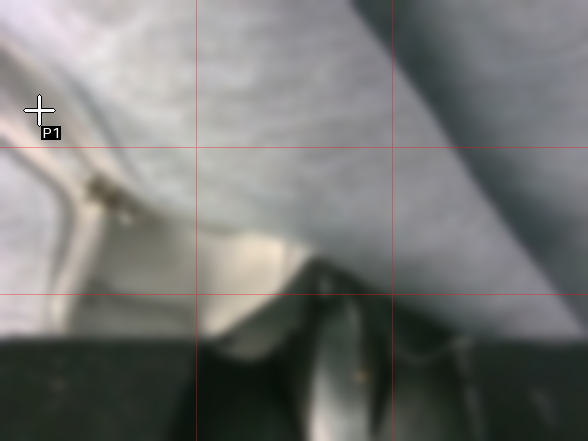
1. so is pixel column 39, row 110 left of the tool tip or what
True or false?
true
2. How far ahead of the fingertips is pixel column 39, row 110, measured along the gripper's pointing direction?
To be level with pixel column 39, row 110, the gripper must still advance 1.7 cm.
